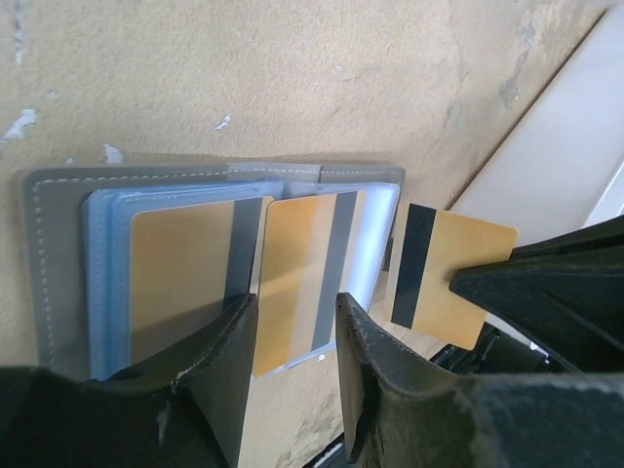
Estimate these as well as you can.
point (119,292) camera distance: 0.110 m
farther from camera (point (572,127) vs point (285,207)): point (572,127)
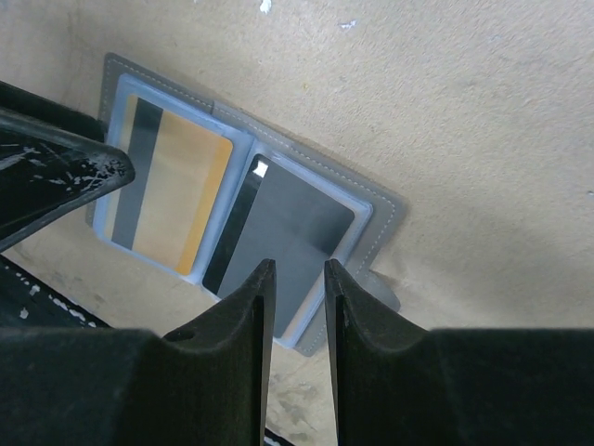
point (256,124) camera distance: 0.171 m
farther from camera (point (403,90) vs point (212,238)): point (212,238)
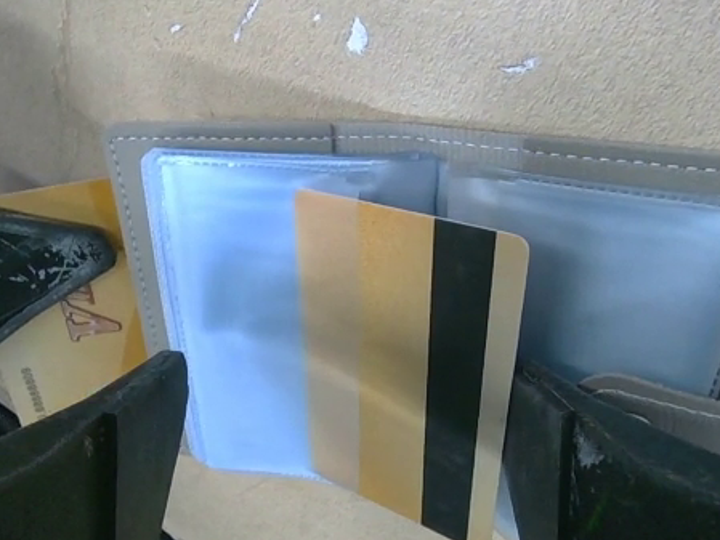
point (141,393) camera distance: 0.114 m
farther from camera (point (207,164) vs point (90,221)): point (90,221)
